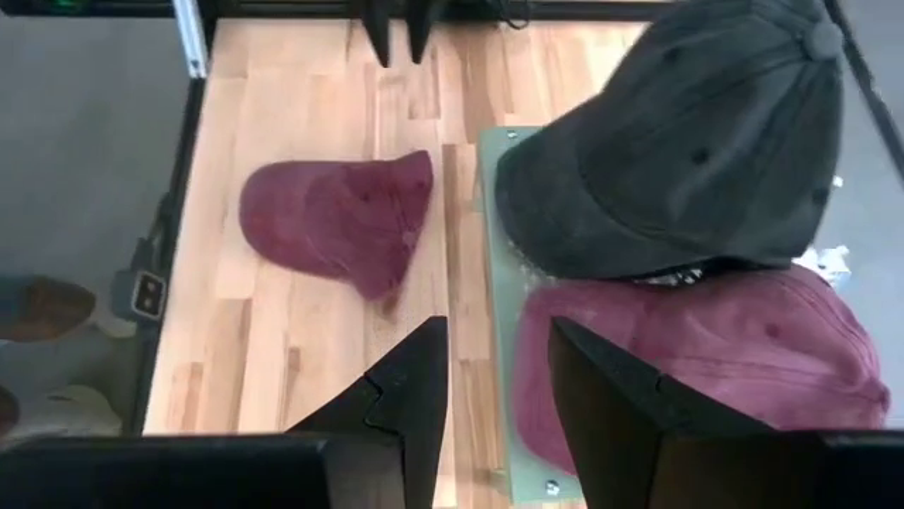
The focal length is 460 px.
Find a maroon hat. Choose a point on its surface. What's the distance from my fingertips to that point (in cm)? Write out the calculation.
Where the fingertips would meet: pixel (505, 332), depth ~ 10.9 cm
Maroon hat: pixel (331, 214), depth ~ 51.0 cm
Forward = object depth - fingertip depth = 51.0 - 10.9 = 40.1 cm
Right of the fingertips ~ -15.5 cm
Down from the fingertips ~ -6.3 cm
Straight-line distance = sqrt(forward**2 + right**2 + down**2) = sqrt(40.1**2 + (-15.5)**2 + (-6.3)**2) = 43.5 cm
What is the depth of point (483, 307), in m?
0.526
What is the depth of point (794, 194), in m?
0.255
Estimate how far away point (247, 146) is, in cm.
58.6
